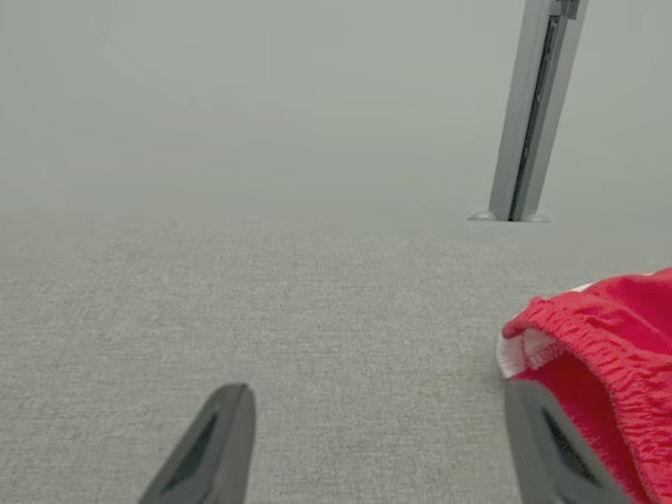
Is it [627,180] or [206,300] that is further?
[627,180]

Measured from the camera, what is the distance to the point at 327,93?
742 mm

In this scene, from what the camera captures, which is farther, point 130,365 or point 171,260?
point 171,260

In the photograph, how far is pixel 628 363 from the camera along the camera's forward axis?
0.755 ft

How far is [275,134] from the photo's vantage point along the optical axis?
0.763 meters

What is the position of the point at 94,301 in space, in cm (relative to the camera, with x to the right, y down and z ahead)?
(-12.4, 2.6, 33.8)

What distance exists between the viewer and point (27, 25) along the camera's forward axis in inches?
27.81

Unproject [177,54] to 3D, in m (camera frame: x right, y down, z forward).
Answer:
(-0.169, -0.210, 0.721)

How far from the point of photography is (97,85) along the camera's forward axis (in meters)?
0.736

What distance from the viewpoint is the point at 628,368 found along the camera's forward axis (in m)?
0.228

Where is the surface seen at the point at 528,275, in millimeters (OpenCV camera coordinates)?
(115, 14, 374)

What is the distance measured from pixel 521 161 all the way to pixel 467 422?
595 millimetres

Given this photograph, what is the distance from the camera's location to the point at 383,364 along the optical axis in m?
0.288

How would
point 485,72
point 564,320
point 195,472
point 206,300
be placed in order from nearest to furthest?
point 195,472
point 564,320
point 206,300
point 485,72

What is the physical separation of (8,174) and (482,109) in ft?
1.837

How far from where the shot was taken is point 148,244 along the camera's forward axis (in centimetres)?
41.0

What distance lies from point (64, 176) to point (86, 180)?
2.4 cm

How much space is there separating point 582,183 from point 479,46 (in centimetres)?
22.5

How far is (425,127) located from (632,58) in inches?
9.84

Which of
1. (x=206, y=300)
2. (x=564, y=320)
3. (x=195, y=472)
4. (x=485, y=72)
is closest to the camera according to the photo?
(x=195, y=472)

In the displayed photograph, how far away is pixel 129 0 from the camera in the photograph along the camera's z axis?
695 mm

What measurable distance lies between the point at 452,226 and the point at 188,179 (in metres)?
0.430

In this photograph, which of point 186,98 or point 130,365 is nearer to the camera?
point 130,365
